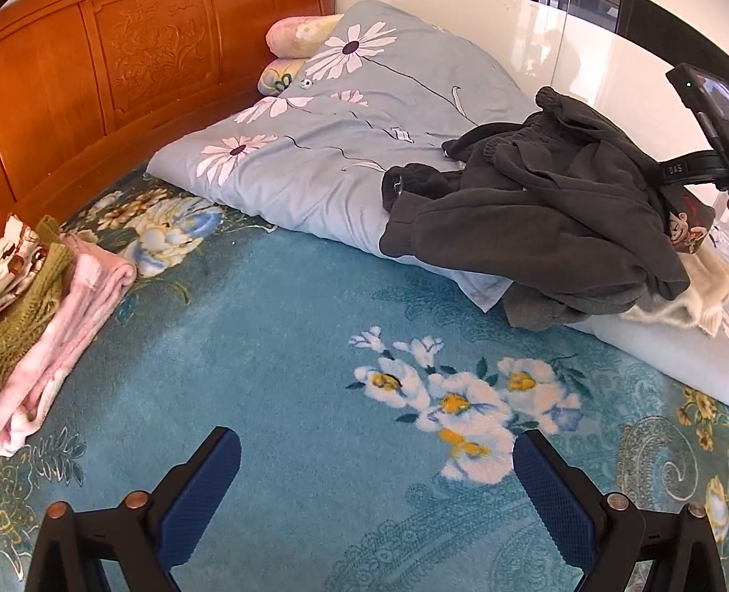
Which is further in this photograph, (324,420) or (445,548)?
(324,420)

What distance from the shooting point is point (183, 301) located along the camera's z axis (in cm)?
34.9

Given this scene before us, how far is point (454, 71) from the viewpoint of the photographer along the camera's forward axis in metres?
0.695

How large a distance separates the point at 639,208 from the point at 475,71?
729mm

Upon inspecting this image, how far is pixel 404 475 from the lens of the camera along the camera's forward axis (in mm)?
229

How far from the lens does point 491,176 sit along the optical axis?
14.06 inches

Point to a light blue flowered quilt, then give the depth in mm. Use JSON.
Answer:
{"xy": [326, 132], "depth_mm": 520}

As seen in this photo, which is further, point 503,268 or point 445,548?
point 503,268

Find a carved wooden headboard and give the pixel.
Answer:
(100, 78)

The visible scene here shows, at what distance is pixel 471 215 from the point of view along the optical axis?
0.997 ft

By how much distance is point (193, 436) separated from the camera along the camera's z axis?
0.240 m

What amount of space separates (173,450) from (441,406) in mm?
242

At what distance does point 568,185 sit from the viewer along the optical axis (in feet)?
0.922

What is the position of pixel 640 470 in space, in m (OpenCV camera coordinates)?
(0.276, 0.164, 0.206)

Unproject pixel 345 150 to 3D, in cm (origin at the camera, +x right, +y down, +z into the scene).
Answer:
(-3.2, -23.7, 49.7)

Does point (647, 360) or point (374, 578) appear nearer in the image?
point (374, 578)

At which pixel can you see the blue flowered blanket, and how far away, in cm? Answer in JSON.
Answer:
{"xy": [283, 363], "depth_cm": 29.9}

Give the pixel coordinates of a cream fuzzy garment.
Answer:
(691, 298)

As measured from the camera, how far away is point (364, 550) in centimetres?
18.5

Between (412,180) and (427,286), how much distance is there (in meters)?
0.127

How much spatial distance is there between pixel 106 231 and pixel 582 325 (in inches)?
29.09
